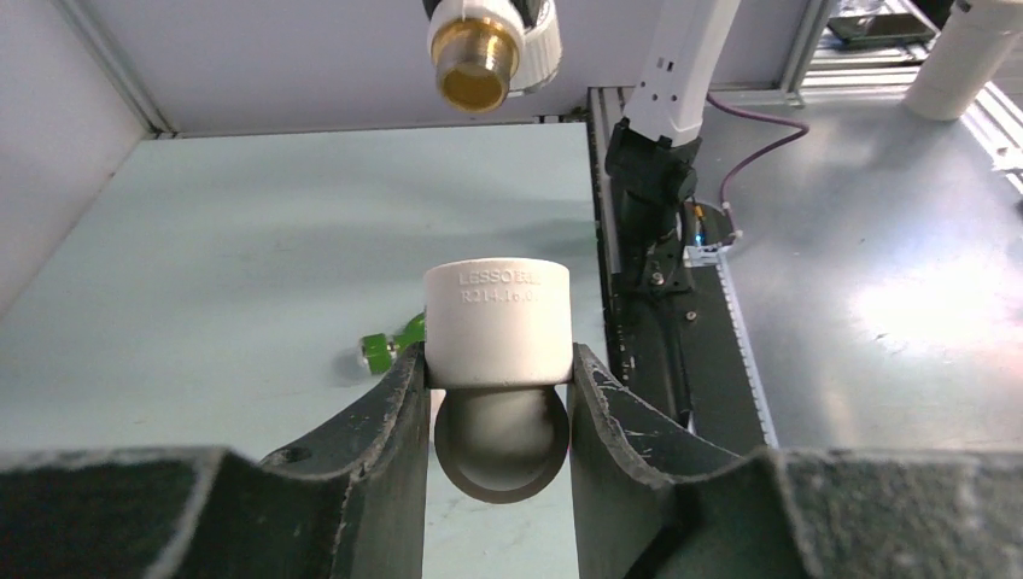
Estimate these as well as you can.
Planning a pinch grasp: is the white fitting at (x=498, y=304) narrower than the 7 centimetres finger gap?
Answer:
yep
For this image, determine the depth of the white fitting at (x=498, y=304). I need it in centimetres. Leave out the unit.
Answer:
11.7
